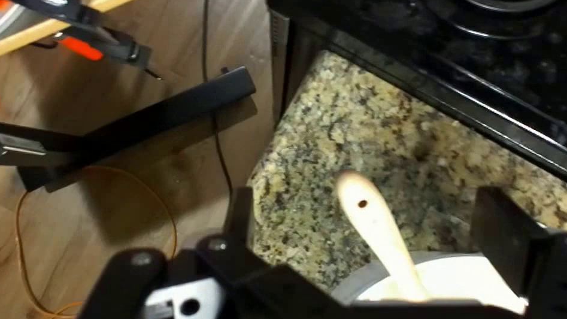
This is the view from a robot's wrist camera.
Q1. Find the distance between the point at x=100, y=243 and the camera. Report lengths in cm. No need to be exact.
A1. It's about 126 cm away.

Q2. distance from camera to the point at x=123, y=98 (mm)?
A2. It's 1268 mm away.

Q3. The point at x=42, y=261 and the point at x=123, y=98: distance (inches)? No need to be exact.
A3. 21 in or so.

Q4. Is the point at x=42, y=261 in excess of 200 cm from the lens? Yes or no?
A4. No.

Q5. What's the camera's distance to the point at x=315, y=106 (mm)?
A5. It's about 411 mm away.

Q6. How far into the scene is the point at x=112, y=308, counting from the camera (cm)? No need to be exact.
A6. Approximately 9 cm.

